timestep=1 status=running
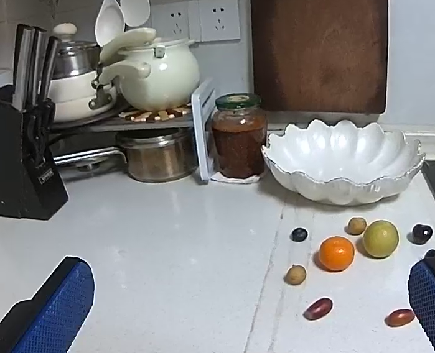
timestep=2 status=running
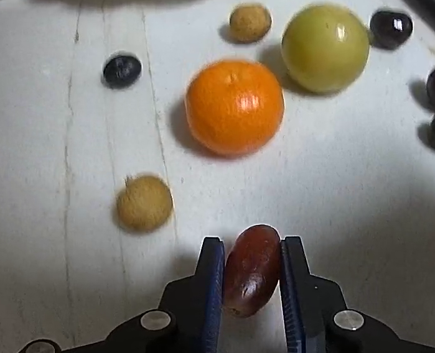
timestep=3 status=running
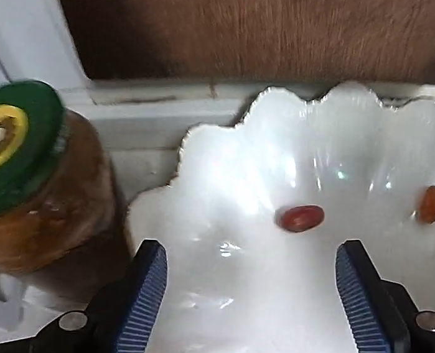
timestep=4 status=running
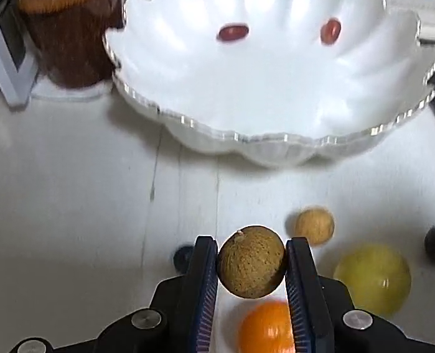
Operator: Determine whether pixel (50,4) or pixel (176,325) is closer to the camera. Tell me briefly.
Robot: Pixel (176,325).
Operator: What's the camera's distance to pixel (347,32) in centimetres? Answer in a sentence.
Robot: It's roughly 37.1 centimeters from the lens.
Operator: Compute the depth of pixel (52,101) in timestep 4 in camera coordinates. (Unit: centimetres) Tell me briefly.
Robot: Somewhere near 35.5 centimeters.
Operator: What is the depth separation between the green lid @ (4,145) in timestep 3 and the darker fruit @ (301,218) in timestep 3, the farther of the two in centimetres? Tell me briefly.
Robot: About 10.4 centimeters.
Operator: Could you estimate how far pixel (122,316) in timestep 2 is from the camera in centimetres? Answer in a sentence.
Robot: I'd estimate 13.8 centimeters.
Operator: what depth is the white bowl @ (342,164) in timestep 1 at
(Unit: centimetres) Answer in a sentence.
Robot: It's 71.3 centimeters away.
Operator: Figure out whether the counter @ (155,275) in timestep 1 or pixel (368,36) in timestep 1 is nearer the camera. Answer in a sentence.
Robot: That's the counter @ (155,275) in timestep 1.
